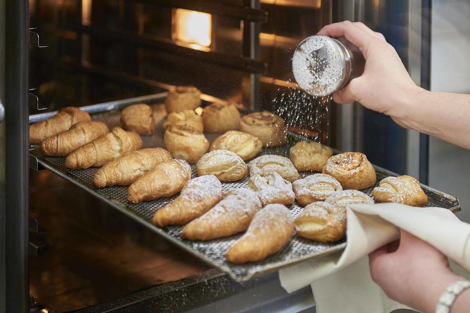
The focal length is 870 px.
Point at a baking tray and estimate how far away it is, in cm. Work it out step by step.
Location: (174, 231)
Endpoints: (29, 151), (454, 211)
Size in pixels = √((454 − 29)² + (211 − 151)²) = 429 px
True size ≈ 53.7 cm
Depth = focal length × true size / size in pixels = 870 × 53.7 / 429 = 108.9 cm
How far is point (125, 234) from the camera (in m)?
1.443
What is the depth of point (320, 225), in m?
0.989
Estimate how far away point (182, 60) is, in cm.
137.6
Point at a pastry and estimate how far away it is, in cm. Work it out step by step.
Location: (129, 167)
Endpoints: (93, 182), (167, 151)
Size in pixels = √((167 − 93)² + (182 − 151)²) = 80 px
True size ≈ 10.7 cm
Depth = focal length × true size / size in pixels = 870 × 10.7 / 80 = 116.4 cm
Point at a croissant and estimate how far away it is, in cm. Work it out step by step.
Location: (104, 149)
Endpoints: (64, 164), (139, 136)
Size in pixels = √((139 − 64)² + (164 − 136)²) = 80 px
True size ≈ 11.3 cm
Depth = focal length × true size / size in pixels = 870 × 11.3 / 80 = 122.9 cm
